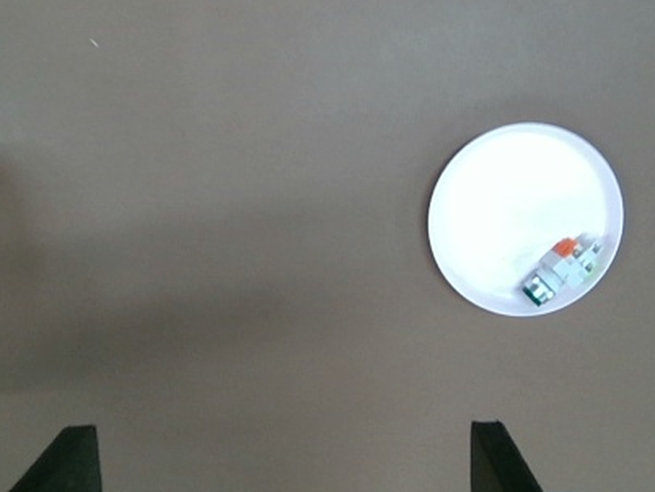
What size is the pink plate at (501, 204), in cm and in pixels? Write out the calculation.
Physical span ≈ 18.6 cm
Opposite edges: (427, 219), (623, 219)
Span in the image = 623 − 427 = 196 px
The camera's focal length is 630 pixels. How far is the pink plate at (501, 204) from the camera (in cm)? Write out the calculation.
Distance = focal length × physical span / span in the image = 630 × 18.6 / 196 = 59.8 cm
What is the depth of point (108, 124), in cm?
61.2
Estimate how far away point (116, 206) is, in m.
0.623
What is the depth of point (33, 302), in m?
0.637
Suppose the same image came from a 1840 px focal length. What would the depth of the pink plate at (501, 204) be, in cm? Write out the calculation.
Distance = focal length × physical span / span in the image = 1840 × 18.6 / 196 = 174.6 cm
